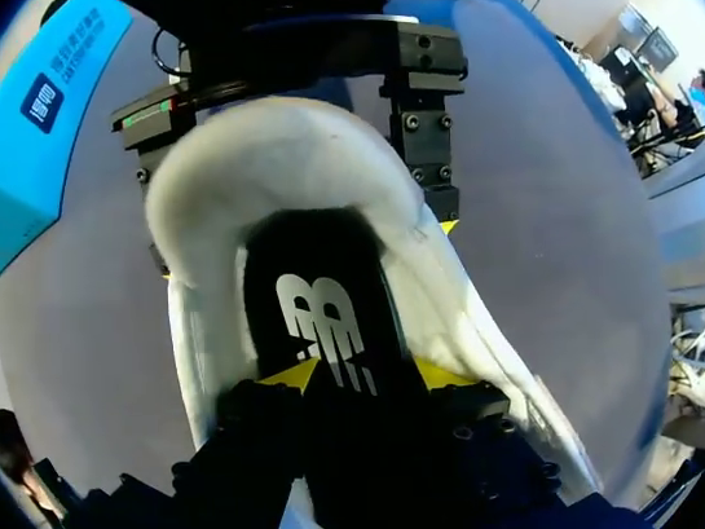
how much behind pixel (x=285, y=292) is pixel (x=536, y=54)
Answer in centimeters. 9.6 cm.
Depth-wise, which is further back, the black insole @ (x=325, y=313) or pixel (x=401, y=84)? The black insole @ (x=325, y=313).
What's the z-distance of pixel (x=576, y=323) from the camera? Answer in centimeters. 15.1 cm.
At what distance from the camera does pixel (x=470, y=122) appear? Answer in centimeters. 16.9 cm.
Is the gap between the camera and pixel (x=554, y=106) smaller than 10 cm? No.
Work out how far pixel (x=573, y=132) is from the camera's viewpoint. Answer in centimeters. 17.8 cm.
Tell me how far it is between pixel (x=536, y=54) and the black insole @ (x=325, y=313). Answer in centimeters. 36.2 cm.
